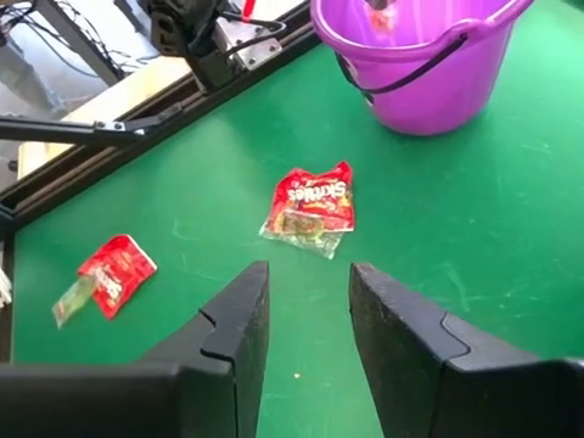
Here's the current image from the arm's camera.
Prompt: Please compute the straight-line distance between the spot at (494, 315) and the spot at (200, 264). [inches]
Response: My estimate is 10.6 in.

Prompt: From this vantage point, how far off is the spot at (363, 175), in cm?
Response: Somewhere near 38.9 cm.

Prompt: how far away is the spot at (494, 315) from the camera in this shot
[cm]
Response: I'd say 29.4 cm.

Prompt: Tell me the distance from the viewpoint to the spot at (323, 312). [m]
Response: Around 0.338 m.

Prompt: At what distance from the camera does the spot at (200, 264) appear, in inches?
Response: I'd say 15.9 in.

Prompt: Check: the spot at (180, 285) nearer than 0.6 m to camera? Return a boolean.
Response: True

